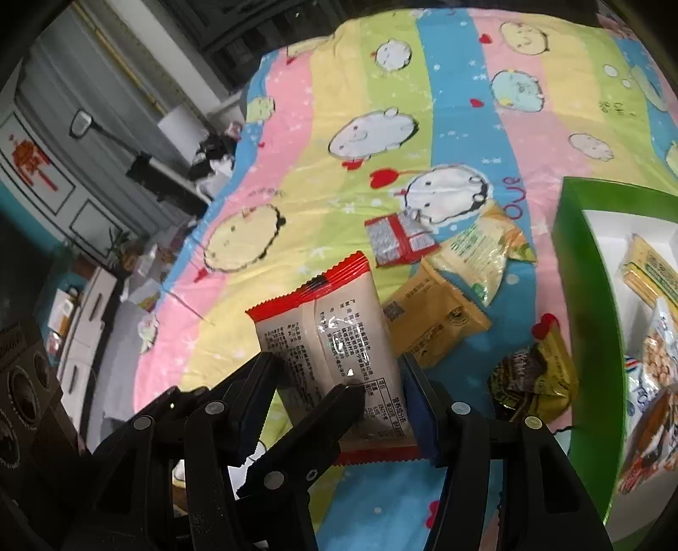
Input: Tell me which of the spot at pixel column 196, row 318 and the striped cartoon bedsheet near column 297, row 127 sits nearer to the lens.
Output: The spot at pixel column 196, row 318.
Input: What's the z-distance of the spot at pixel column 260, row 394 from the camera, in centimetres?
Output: ~8.9 centimetres.
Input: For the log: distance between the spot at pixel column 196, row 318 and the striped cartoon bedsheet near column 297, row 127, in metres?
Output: ~0.434 metres.
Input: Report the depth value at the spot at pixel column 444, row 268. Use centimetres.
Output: ~21.6 centimetres.
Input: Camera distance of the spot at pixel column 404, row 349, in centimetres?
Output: ~17.3 centimetres.
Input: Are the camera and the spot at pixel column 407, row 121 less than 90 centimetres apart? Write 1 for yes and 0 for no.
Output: 1
